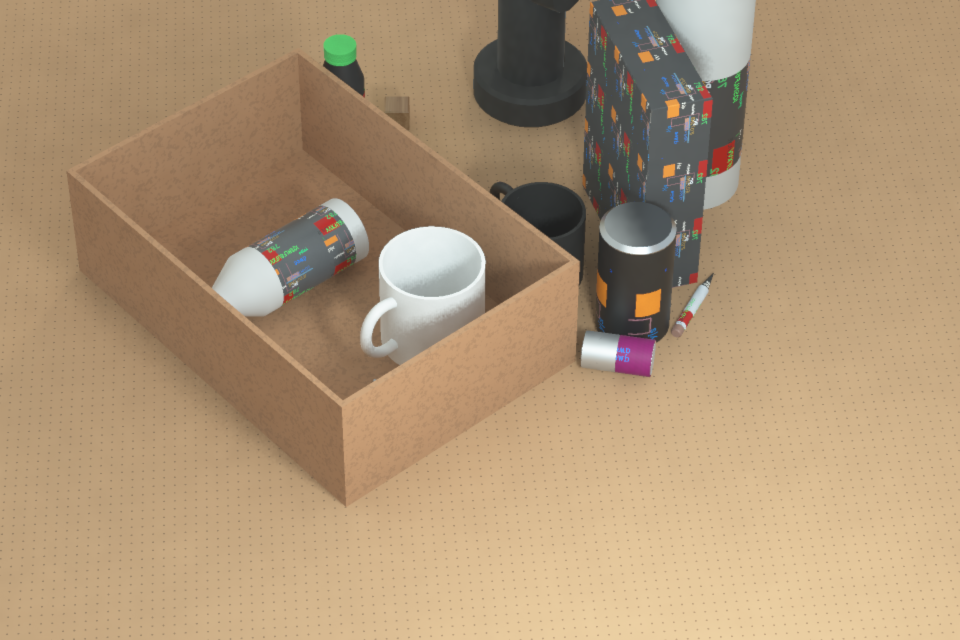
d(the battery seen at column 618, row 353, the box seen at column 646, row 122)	0.2 metres
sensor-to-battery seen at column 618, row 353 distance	2.4 metres
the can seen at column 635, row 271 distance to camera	2.4 metres
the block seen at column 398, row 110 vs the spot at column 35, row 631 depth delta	0.4 metres
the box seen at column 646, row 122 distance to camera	2.3 metres
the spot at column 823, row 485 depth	2.3 metres
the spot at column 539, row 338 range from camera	2.4 metres
